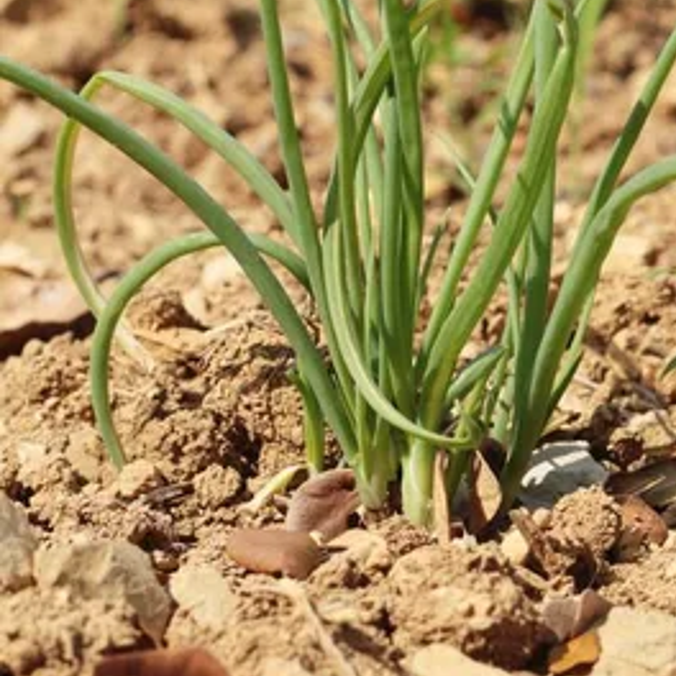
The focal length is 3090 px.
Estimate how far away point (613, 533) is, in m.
0.805
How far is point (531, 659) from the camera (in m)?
0.775
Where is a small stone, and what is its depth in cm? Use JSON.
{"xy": [108, 579], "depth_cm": 75.6}
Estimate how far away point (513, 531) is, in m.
0.811
